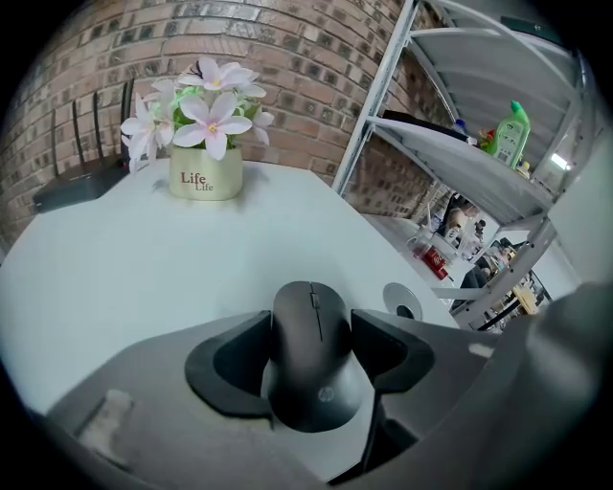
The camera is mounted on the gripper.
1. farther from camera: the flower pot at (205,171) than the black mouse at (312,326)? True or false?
true
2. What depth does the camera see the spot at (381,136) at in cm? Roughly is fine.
46
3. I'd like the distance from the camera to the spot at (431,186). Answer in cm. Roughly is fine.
95
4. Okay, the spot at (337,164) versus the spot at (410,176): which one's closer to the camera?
spot at (337,164)
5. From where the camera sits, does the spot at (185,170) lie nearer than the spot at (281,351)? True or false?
false
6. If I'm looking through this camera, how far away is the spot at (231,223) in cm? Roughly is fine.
18
